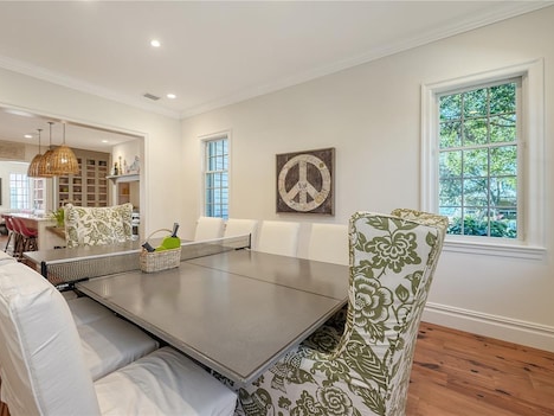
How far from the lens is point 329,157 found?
337 centimetres

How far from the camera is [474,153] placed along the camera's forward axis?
2.75 m

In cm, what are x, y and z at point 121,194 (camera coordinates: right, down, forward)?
(-407, -34, 709)

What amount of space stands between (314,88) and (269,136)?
85 centimetres

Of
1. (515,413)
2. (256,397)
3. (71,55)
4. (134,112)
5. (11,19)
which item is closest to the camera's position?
(256,397)

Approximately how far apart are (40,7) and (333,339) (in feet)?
11.0

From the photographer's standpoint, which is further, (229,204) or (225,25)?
(229,204)

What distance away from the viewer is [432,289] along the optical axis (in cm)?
288

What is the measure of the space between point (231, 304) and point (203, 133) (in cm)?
395

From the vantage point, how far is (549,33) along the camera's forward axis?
7.84 ft

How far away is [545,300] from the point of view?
2.42 m

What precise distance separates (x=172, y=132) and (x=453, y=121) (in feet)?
13.5

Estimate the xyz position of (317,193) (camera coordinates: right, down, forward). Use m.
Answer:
(0.47, -0.17, 3.47)

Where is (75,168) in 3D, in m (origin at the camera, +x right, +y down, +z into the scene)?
(-3.64, -0.70, 4.84)

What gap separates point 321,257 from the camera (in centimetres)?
243

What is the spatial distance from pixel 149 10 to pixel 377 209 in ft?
9.29

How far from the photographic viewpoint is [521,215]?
8.45 feet

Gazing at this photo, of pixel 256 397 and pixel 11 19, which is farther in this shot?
pixel 11 19

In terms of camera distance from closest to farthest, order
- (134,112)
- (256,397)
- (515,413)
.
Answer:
(256,397) → (515,413) → (134,112)

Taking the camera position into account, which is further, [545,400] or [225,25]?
[225,25]

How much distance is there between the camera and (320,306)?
130 centimetres

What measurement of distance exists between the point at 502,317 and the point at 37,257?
12.3 ft

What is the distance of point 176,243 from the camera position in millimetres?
1926
